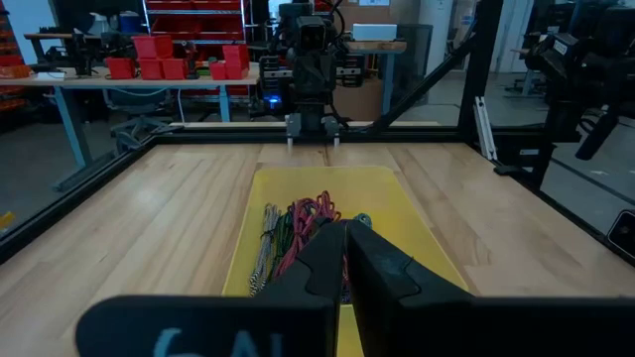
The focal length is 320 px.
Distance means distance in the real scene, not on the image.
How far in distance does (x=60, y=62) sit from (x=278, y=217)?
8.962ft

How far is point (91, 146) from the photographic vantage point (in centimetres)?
310.8

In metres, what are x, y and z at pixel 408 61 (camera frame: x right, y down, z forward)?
(0.778, -1.053, 2.811)

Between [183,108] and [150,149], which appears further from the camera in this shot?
[183,108]

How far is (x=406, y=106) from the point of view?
2.468 feet

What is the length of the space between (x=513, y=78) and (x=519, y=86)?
0.873 ft

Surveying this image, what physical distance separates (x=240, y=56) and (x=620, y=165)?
126.77 inches

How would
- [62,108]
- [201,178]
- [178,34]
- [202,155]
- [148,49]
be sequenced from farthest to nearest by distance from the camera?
1. [178,34]
2. [62,108]
3. [148,49]
4. [202,155]
5. [201,178]

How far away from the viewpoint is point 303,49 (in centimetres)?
55.1

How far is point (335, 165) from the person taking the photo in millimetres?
639

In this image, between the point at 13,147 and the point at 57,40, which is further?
the point at 13,147

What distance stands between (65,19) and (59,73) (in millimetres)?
1975

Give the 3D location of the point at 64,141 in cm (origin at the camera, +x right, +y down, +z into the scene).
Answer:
(-260.4, -41.3, 324.6)

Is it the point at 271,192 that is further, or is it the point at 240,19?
the point at 240,19

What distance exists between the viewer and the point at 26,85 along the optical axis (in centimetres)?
197.1

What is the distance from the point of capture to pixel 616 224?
39.0cm

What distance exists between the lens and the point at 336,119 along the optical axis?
2.568 feet

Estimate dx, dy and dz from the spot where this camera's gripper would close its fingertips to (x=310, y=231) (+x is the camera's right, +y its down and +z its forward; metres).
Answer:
(-0.022, 0.041, 0.277)

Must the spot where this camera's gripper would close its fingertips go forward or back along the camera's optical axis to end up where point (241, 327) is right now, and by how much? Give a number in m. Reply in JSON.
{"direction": "back", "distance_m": 0.075}

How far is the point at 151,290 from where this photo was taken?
0.335m

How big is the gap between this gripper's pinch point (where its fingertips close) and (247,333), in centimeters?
7.7

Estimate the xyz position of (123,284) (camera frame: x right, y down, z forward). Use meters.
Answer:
(-0.211, 0.110, 0.342)

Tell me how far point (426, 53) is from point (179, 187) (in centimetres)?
296.4

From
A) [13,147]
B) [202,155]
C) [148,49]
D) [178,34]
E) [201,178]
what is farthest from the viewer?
[178,34]

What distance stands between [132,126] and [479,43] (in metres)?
3.851

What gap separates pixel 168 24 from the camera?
3.849m

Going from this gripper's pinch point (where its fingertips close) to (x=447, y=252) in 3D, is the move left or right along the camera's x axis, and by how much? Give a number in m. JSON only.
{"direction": "right", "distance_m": 0.148}
